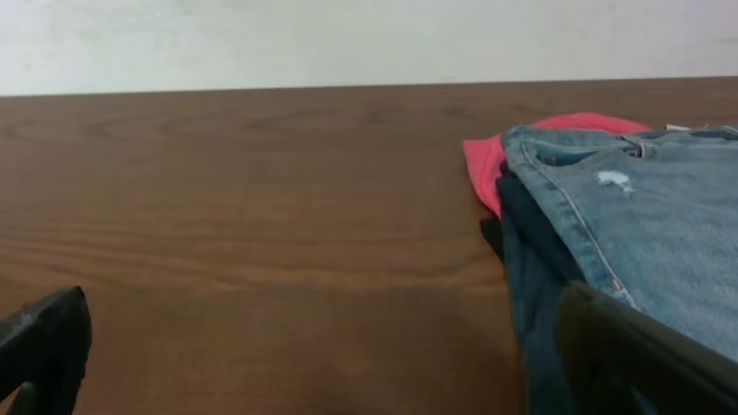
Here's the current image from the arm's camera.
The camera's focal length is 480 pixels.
### Compared with the jaws, is the denim at (665, 202) on the left or the right?
right

### How far past the fingertips, in the pointing direction, is the denim at (665, 202)?
17.9 centimetres

